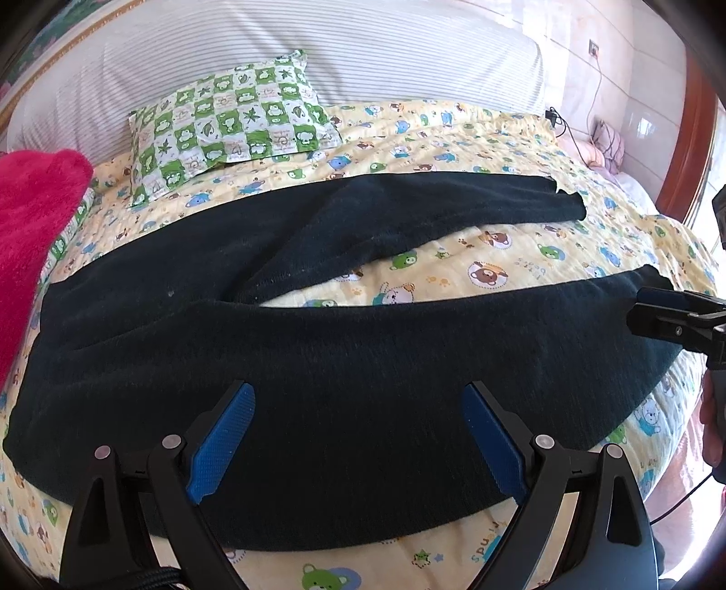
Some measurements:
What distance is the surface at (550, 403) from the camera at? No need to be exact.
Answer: 0.13 meters
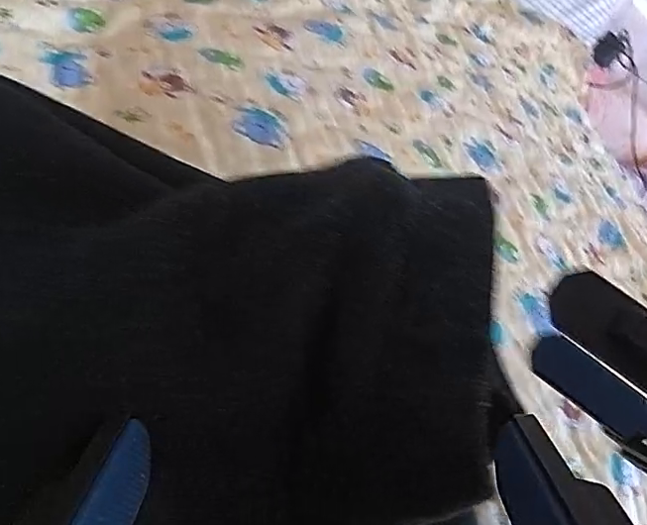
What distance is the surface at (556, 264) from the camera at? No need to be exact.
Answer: 0.42 meters
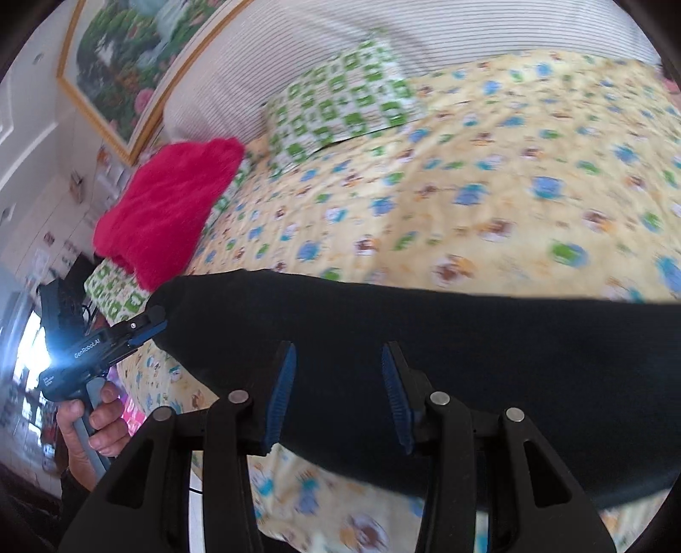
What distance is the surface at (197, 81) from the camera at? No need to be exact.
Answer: 0.50 meters
